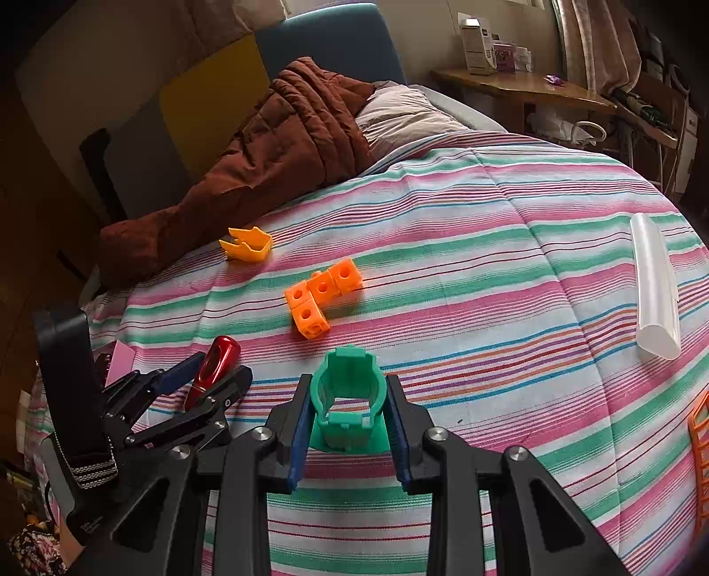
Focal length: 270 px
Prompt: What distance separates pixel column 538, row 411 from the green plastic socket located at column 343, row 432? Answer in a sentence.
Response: Measured in 3D, the distance from pixel column 538, row 411 to the green plastic socket located at column 343, row 432 is 12 centimetres.

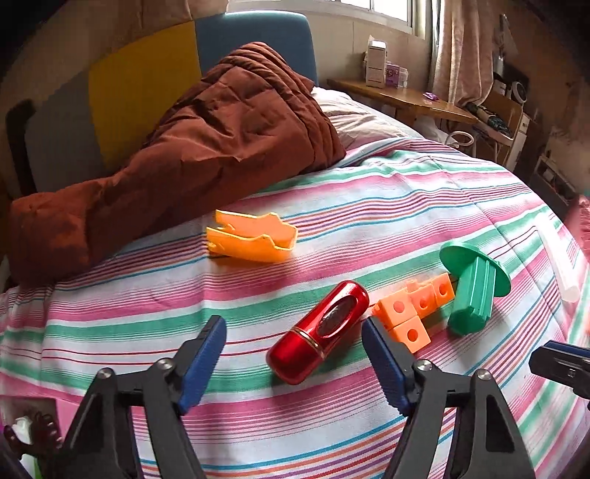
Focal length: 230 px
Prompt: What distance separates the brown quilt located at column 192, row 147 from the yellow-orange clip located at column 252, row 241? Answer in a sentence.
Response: Measured in 3D, the distance from the brown quilt located at column 192, row 147 to the yellow-orange clip located at column 252, row 241 is 12 centimetres.

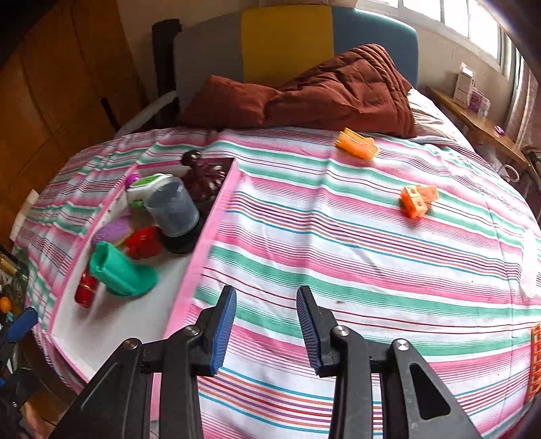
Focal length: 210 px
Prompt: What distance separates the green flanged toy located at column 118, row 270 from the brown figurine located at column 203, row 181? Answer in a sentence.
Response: Measured in 3D, the distance from the green flanged toy located at column 118, row 270 to the brown figurine located at column 203, row 181 is 13 centimetres.

